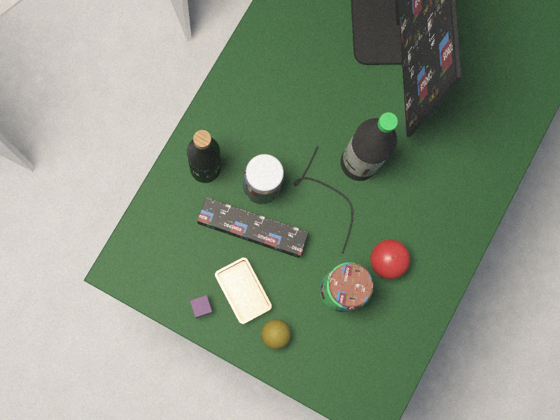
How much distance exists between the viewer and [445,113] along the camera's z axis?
168.6 cm

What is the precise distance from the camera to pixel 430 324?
161.1 centimetres

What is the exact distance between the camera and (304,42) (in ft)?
5.55

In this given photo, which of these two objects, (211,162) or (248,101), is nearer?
(211,162)

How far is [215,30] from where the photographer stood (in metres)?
2.38

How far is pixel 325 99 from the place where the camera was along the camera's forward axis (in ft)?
5.49

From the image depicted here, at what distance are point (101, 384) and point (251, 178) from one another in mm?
965

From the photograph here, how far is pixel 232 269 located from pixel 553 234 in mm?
1145

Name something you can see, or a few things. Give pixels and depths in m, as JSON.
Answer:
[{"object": "block", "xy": [201, 306], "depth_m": 1.555}]

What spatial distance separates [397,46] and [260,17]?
28.7cm

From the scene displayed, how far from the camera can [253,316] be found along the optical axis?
1.59m

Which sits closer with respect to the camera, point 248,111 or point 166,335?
point 248,111

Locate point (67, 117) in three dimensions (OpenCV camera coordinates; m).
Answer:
(-0.593, -0.259, 2.313)

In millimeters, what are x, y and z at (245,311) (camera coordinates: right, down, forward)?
(-66, 194, 1589)

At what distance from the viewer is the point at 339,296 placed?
4.825 feet

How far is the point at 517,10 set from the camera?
1735 millimetres

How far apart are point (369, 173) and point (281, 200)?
18.1cm

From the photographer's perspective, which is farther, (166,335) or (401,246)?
(166,335)
